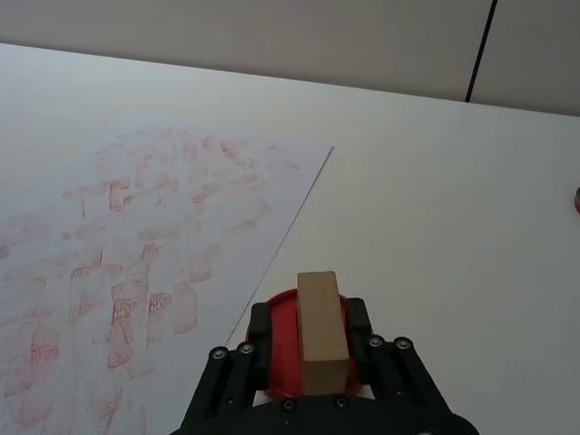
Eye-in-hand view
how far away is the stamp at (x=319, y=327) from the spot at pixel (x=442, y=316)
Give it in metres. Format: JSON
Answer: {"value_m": 0.087}
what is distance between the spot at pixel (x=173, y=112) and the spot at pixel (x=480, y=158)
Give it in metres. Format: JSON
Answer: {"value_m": 0.288}
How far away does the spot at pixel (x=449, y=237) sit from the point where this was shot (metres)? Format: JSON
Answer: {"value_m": 0.249}
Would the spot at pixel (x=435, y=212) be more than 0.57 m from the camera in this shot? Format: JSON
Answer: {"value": false}
